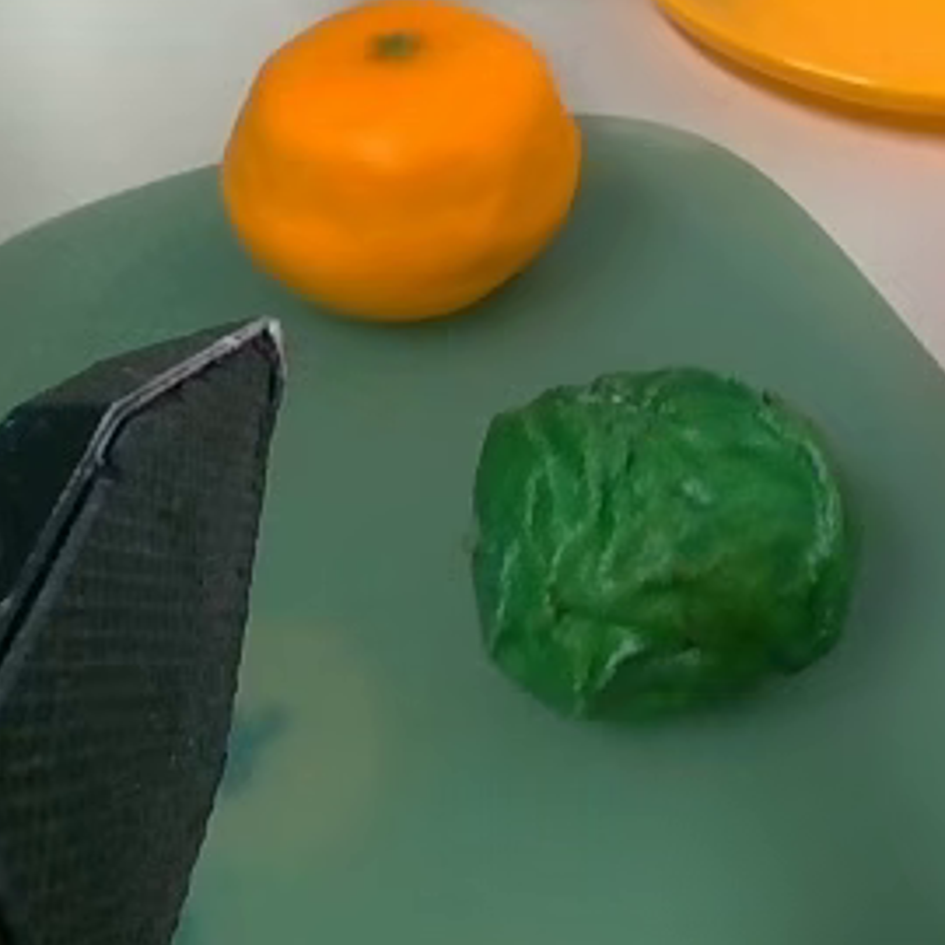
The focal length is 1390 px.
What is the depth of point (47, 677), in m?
0.06
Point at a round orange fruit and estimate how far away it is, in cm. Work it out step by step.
Position in the image: (407, 141)
Opposite edges: (254, 85), (551, 233)
Size in pixels = sqrt((551 - 254)^2 + (233 - 85)^2) = 332 px
Actual size ≈ 6.7 cm
Depth = focal length * actual size / size in pixels = 1390 * 6.7 / 332 = 28.1 cm
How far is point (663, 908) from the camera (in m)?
0.21
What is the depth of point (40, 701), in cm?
6.2
